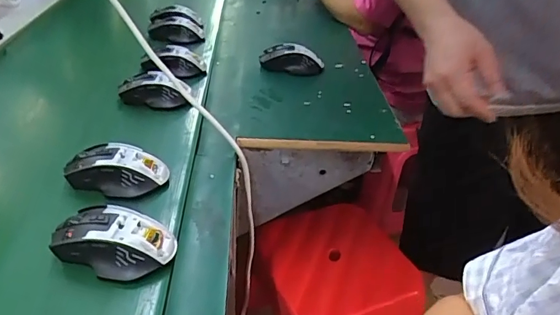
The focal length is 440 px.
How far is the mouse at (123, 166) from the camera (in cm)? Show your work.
Edge pixels: (69, 161), (168, 181)
Actual size ~ 11.7 cm
Size in the image = sqrt((168 - 69)**2 + (181 - 161)**2) = 101 px
Depth = focal length * actual size / size in the image = 440 * 11.7 / 101 = 51.0 cm
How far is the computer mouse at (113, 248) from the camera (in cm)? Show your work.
Edge pixels: (66, 219), (166, 264)
Actual size ~ 10.5 cm
Size in the image = sqrt((166 - 66)**2 + (264 - 219)**2) = 110 px
Depth = focal length * actual size / size in the image = 440 * 10.5 / 110 = 42.0 cm
